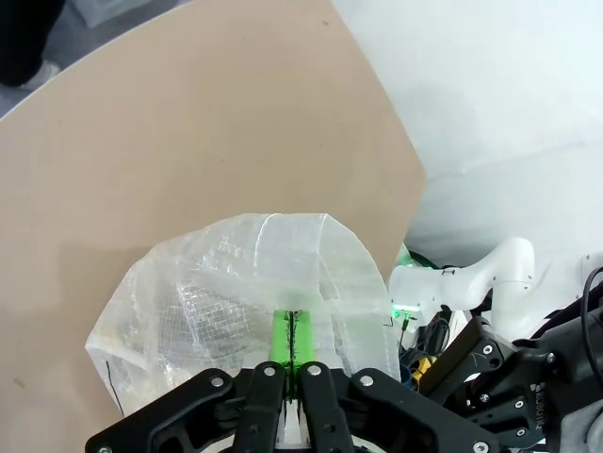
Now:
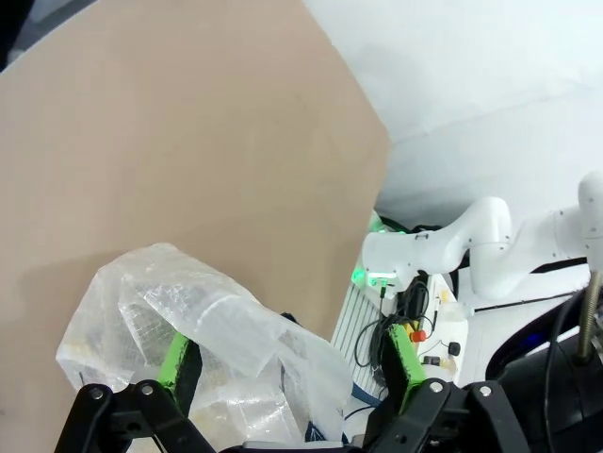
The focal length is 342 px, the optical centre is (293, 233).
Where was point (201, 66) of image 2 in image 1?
[251, 86]
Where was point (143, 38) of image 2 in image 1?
[200, 52]
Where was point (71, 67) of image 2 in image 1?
[131, 70]
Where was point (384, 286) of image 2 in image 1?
[407, 319]
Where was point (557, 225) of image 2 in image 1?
[583, 268]
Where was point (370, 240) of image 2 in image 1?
[398, 272]
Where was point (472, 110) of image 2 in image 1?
[506, 152]
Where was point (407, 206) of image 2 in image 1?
[436, 244]
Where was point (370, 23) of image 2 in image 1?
[413, 59]
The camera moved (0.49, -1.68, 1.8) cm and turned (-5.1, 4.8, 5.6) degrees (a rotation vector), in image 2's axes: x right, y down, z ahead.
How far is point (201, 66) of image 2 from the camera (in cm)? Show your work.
Same point in image 1: (251, 86)
Lens distortion: too large to triangulate
Depth ≈ 40.3 cm
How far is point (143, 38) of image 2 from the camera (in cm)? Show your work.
Same point in image 1: (200, 52)
Lens distortion: too large to triangulate
Depth ≈ 33.6 cm
